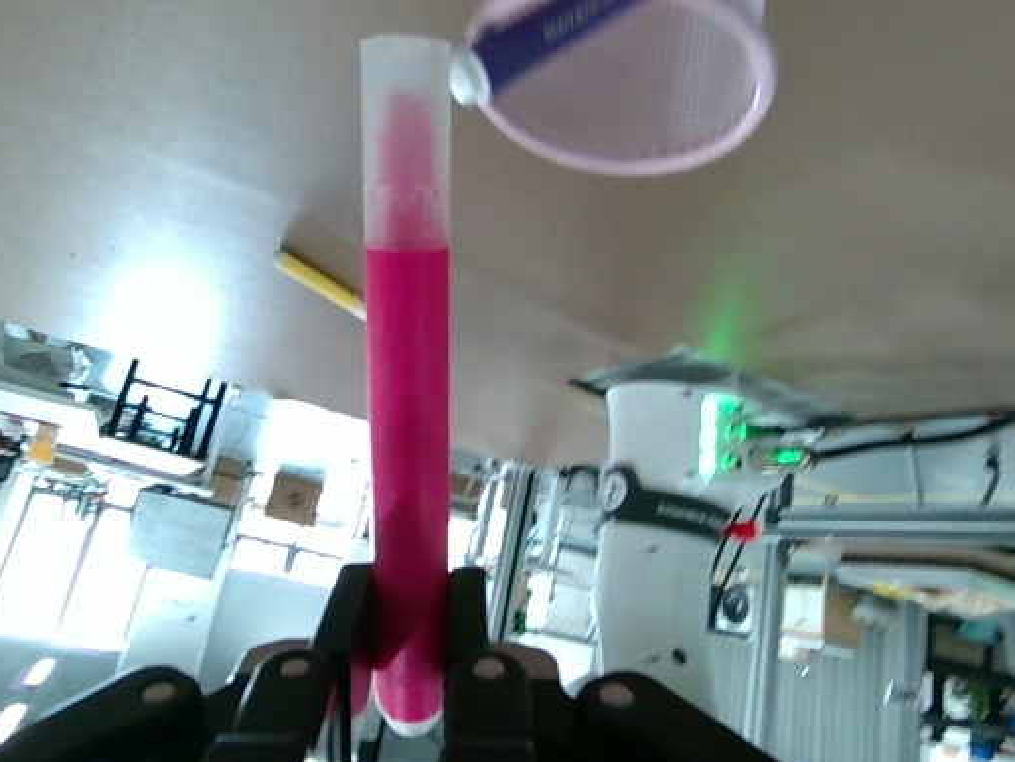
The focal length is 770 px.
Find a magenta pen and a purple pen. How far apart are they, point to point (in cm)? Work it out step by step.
Magenta pen: at (407, 350), depth ≈ 13.2 cm
Purple pen: at (571, 16), depth ≈ 21.2 cm
Gap across the image ≈ 9.9 cm
Depth gap = 21.2 − 13.2 = 8.0 cm
Total distance = √(gap across the image² + depth gap²) = √(9.9² + 8.0²) = 12.7 cm
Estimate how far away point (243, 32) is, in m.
0.389
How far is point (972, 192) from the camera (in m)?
0.388
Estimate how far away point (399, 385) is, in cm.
13.4
